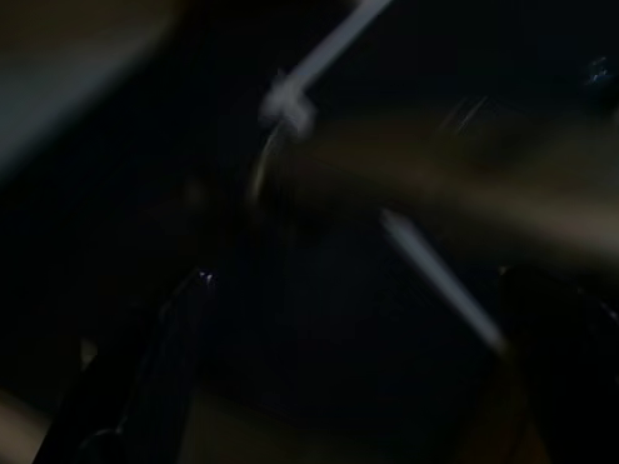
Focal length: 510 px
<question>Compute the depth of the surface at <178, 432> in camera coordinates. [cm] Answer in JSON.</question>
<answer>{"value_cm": 9}</answer>
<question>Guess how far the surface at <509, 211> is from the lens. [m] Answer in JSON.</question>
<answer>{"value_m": 0.21}</answer>
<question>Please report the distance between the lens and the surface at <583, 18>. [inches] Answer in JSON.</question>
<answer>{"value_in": 37}</answer>
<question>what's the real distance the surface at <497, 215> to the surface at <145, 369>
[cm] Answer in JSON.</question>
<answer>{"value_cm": 17}</answer>
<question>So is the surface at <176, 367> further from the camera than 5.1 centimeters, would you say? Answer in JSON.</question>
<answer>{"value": true}</answer>
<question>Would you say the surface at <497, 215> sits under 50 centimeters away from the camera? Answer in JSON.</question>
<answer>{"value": true}</answer>
